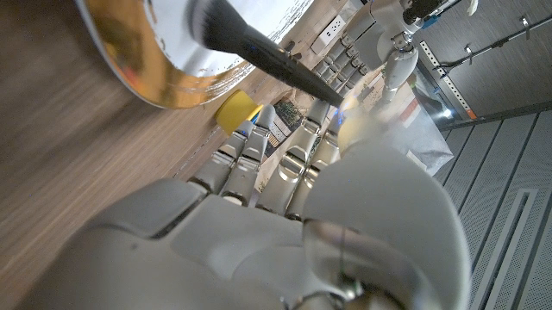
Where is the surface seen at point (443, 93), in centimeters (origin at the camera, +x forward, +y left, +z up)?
(186.8, -160.4, 61.8)

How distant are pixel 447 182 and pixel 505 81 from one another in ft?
2.781

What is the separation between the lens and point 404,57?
0.299m

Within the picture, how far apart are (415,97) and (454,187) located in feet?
3.779

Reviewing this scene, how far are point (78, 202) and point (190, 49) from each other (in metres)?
0.148

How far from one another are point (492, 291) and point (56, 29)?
1787mm

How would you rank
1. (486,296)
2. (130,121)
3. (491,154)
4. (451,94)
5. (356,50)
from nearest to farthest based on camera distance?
(130,121)
(356,50)
(486,296)
(491,154)
(451,94)

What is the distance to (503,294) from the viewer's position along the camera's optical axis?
3.436ft

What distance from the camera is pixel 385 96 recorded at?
36.7 centimetres

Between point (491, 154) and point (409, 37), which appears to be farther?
point (491, 154)

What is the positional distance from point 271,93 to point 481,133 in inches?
85.36

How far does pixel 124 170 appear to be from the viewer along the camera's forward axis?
184 millimetres

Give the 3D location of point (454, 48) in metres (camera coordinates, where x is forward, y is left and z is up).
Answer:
(1.584, -1.453, 0.867)

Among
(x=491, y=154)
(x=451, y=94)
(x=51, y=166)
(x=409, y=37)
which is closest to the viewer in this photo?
(x=51, y=166)

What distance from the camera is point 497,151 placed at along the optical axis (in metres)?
1.579

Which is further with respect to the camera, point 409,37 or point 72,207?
point 409,37

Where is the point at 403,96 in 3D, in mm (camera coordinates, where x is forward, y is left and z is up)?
(927, -599, 295)

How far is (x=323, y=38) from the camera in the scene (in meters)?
0.749

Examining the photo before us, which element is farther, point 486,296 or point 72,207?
point 486,296

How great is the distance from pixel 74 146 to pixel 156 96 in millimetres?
52

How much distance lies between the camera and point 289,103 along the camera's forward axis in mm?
747

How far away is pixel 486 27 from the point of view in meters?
1.393

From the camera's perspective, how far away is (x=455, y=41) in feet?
5.089
